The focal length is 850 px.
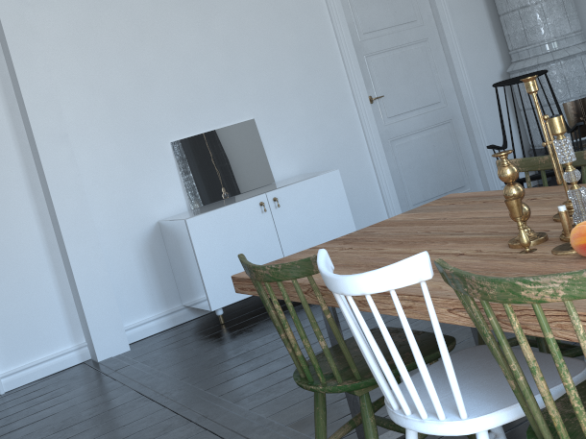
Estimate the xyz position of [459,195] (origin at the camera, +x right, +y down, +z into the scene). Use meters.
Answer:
(0.64, -0.10, 3.35)

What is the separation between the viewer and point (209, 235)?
552cm

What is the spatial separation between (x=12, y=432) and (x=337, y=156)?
3234 millimetres

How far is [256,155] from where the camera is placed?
628 cm

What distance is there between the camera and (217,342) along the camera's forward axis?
5.20m

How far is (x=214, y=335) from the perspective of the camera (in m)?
5.39

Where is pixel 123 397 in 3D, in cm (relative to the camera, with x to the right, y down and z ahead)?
(-91, 94, 459)

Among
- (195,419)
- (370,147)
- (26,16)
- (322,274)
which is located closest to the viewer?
(322,274)

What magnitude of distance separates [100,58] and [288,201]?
1647mm

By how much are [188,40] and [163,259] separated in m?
1.60

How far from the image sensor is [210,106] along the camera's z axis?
614 centimetres

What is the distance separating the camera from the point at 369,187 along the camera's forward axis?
677 centimetres

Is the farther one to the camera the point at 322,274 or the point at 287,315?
the point at 287,315

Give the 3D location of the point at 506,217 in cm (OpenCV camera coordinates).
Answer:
(66, -1, 268)

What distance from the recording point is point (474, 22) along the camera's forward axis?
7.32 m

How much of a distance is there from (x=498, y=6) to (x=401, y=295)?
18.6ft

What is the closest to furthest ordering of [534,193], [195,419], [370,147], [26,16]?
[534,193]
[195,419]
[26,16]
[370,147]

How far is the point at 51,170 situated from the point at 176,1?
1.60m

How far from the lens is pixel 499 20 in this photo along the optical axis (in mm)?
7450

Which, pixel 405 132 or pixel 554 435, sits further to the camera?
pixel 405 132

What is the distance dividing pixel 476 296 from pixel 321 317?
3438 mm

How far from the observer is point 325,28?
6.61 metres
